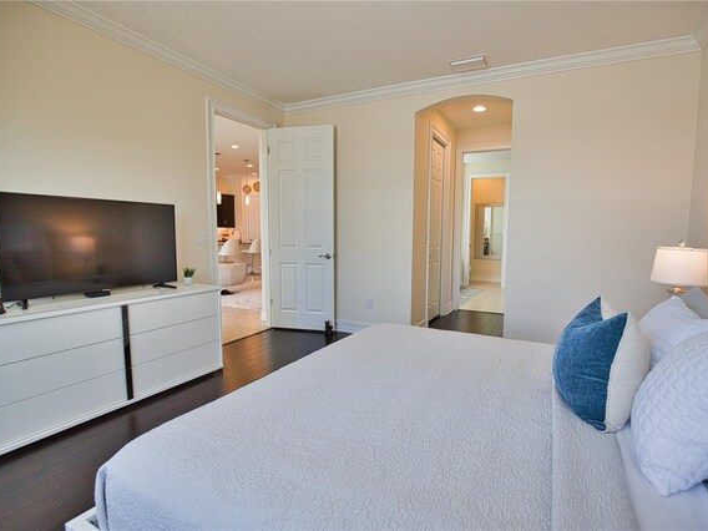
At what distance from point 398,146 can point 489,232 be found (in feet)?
17.9

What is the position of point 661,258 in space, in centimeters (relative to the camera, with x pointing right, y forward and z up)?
(200, 231, 4)

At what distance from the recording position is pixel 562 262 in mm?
3311

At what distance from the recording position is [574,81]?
3.17 m

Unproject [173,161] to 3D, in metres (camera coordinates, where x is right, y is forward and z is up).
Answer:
(-1.55, 3.27, 0.90)

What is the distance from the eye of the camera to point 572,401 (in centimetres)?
117

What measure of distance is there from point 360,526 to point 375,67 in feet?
11.8

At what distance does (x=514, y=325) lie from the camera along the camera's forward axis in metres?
3.55

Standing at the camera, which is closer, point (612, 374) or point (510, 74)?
point (612, 374)

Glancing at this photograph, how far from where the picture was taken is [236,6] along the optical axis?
100 inches

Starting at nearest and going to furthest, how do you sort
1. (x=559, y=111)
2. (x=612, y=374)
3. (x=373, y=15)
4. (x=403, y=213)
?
(x=612, y=374)
(x=373, y=15)
(x=559, y=111)
(x=403, y=213)

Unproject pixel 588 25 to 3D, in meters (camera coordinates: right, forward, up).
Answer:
(1.72, 2.62, 1.75)

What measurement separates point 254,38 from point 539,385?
3.11 m

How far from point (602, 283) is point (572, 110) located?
1.56 m

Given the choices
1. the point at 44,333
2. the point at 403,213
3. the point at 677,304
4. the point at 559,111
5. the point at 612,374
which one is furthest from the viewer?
the point at 403,213

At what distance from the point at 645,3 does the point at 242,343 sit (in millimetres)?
4353

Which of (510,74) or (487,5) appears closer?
(487,5)

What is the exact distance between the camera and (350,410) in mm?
1273

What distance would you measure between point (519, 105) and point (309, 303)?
3027 millimetres

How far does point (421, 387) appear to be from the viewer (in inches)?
57.2

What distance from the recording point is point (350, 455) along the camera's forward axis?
3.34ft

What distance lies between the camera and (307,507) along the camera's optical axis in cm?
84

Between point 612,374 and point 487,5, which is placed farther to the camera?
point 487,5
